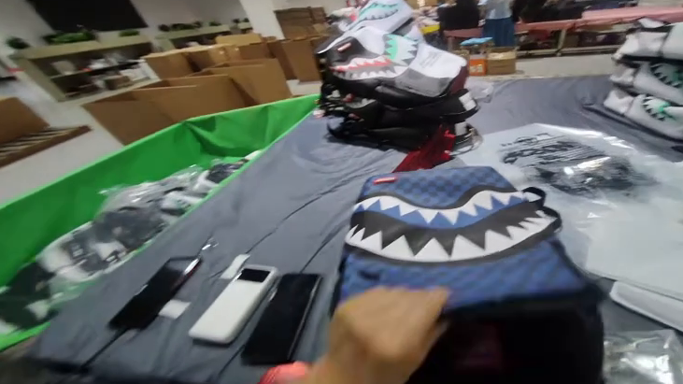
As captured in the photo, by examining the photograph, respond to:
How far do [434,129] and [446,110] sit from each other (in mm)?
84

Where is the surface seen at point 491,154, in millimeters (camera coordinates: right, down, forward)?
(464, -148, 827)

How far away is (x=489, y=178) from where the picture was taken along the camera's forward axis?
524 millimetres

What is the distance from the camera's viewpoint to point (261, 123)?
237.8 centimetres

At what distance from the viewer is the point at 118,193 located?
6.090ft

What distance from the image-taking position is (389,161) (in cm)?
92.3

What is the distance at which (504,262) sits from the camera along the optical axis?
1.253 feet

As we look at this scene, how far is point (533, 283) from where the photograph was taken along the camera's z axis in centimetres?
33.0

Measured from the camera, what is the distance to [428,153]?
0.856 m

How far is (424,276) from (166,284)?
0.568 m

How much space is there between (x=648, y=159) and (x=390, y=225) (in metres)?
0.800

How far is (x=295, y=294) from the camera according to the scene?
60.7cm

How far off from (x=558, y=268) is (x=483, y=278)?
0.101 m

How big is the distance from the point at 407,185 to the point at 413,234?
0.139 metres

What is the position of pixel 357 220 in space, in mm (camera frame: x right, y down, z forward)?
(34, 64, 547)

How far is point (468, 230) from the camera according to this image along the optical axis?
1.490 ft

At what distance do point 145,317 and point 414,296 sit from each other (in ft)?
1.954

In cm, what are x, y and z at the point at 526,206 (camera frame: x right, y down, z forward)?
(33.9, 3.8, 49.7)
